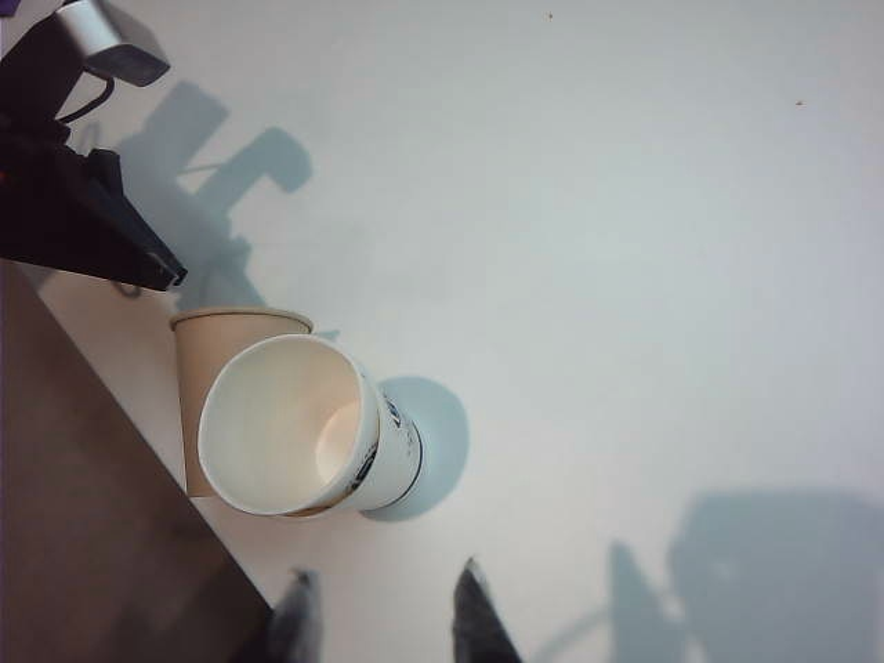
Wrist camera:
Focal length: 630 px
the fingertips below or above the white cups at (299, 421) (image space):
below
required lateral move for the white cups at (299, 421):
left
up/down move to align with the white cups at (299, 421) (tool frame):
down 0.137 metres
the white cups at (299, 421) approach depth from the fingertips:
0.198 metres
